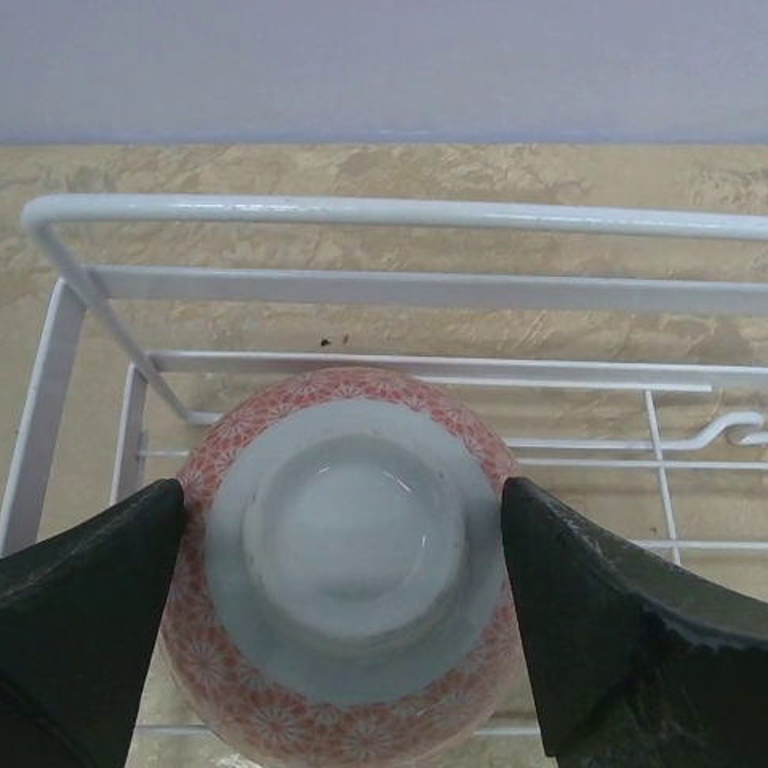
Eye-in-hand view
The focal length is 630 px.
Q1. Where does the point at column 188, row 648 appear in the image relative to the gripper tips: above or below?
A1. The point at column 188, row 648 appears below the gripper tips in the image.

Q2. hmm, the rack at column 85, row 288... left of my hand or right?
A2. Aligning the TCP with the rack requires a shift to the left.

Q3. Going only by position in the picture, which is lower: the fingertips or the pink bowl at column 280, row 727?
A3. In the picture, the pink bowl at column 280, row 727 appears lower than the fingertips.

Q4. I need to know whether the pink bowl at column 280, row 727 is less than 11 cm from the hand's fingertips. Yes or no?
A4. yes

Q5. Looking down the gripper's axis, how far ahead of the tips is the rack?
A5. The approach-axis offset between the TCP and the rack is 3.4 cm.

